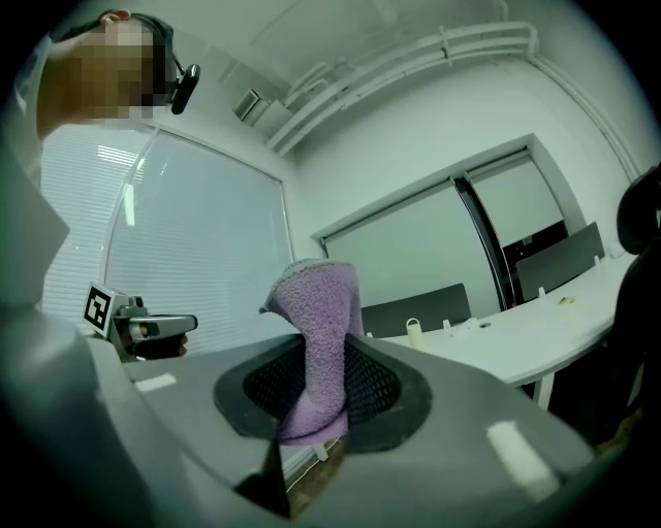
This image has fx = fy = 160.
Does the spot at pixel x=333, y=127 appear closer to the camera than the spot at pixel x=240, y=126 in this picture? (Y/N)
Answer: N
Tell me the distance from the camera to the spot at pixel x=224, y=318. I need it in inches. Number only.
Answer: 30.2
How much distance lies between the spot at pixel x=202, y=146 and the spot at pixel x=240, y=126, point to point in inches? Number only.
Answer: 25.6
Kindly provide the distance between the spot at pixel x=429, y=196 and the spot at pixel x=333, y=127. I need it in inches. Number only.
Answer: 54.8
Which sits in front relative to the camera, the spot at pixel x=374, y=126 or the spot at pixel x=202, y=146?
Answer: spot at pixel x=202, y=146
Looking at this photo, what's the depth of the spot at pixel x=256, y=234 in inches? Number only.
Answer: 44.0
